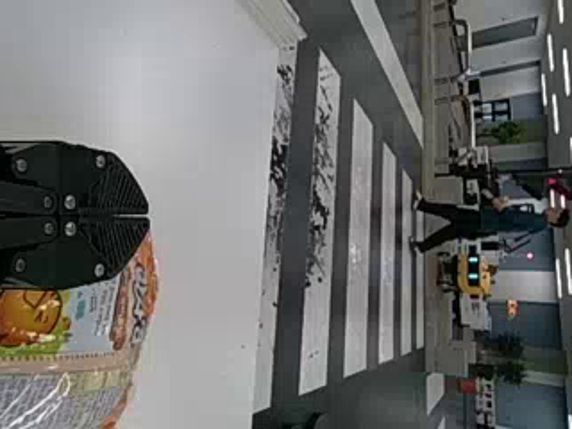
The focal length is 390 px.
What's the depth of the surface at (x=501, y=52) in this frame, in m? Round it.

11.77 meters

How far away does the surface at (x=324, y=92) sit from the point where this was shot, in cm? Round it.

275 centimeters

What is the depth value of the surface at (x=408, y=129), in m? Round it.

5.36 meters

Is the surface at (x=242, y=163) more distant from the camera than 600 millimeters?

No

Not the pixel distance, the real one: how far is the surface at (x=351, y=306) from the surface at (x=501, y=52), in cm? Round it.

1191 centimeters

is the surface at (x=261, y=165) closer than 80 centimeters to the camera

Yes

